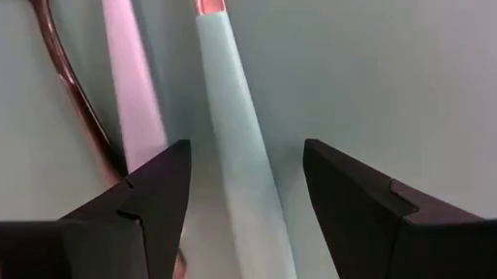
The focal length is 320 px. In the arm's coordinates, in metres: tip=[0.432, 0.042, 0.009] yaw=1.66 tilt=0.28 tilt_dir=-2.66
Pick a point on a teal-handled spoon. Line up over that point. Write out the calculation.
Teal-handled spoon: at (232, 96)
Going straight down, the gripper lands at: (256, 157)
Offset right in the picture: about -0.009 m
Offset up in the picture: about 0.021 m
Picture right, in the arm's axes = (cos(yaw), sin(yaw)) = (cos(1.66), sin(1.66)) = (-0.089, 0.996)
Picture up, in the arm's axes = (-sin(yaw), cos(yaw)) = (-0.996, -0.089)
Move = offset right * picture right + offset up * picture up = -0.009 * (-0.089, 0.996) + 0.021 * (-0.996, -0.089) = (-0.020, -0.011) m
Target = tip + move = (0.432, 0.042) + (-0.020, -0.011) = (0.412, 0.031) m
Distance to move = sqrt((-0.020)^2 + (-0.011)^2) = 0.023 m
Lined up before the move (within 0.02 m)? 0.023 >= 0.02, so no
